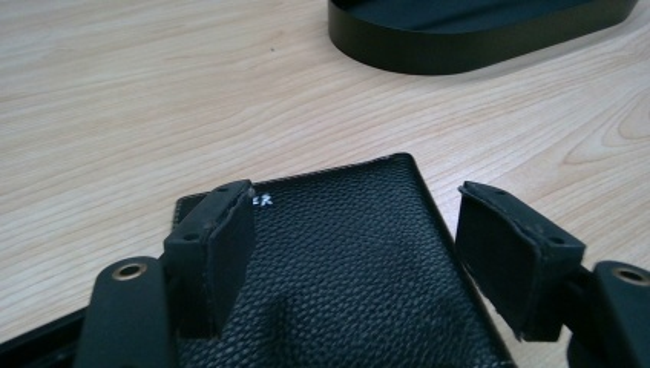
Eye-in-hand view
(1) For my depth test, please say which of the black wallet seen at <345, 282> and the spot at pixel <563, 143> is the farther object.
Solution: the spot at pixel <563, 143>
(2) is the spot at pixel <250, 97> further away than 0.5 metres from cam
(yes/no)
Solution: no
